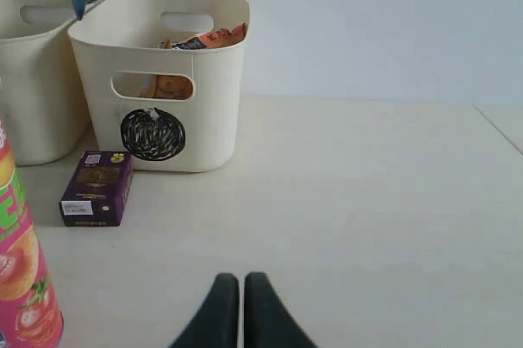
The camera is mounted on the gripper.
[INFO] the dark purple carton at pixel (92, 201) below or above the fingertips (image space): above
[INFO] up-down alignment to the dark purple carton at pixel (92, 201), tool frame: 73 millimeters down
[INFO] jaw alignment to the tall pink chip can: 133 millimeters to the left, 89 millimeters down
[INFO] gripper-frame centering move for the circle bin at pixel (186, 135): 59 millimeters to the left, 30 millimeters down
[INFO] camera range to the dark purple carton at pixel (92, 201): 382 millimeters
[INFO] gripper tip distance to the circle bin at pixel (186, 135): 338 millimeters
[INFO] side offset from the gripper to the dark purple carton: 135 millimeters to the left
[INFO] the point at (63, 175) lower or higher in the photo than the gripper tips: higher
